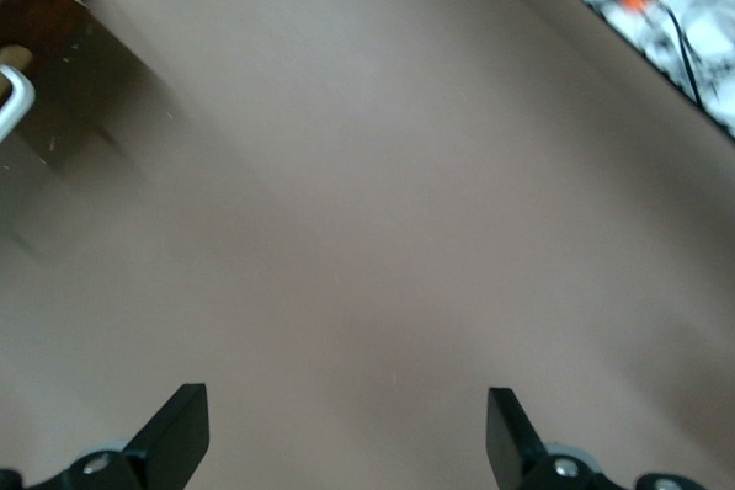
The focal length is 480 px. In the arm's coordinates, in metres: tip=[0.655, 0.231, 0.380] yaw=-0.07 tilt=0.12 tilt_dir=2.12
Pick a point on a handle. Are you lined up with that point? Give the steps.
Handle: pixel (5, 113)
Where the gripper would land: (395, 272)
Gap right in the image: about -0.339 m
Gap up in the image: about 0.162 m
Image right, in the arm's axes = (cos(yaw), sin(yaw)) = (cos(-0.07), sin(-0.07)) = (0.998, -0.070)
Image up, in the arm's axes = (-sin(yaw), cos(yaw)) = (0.070, 0.998)
Move = gap right * image right + gap up * image up = -0.339 * (0.998, -0.070) + 0.162 * (0.070, 0.998) = (-0.327, 0.185) m
Goal = tip + move = (0.655, 0.231) + (-0.327, 0.185) = (0.328, 0.416) m
Length of the move = sqrt((-0.327)^2 + 0.185^2) = 0.376 m
Lined up (within 0.02 m)? 0.376 >= 0.02, so no
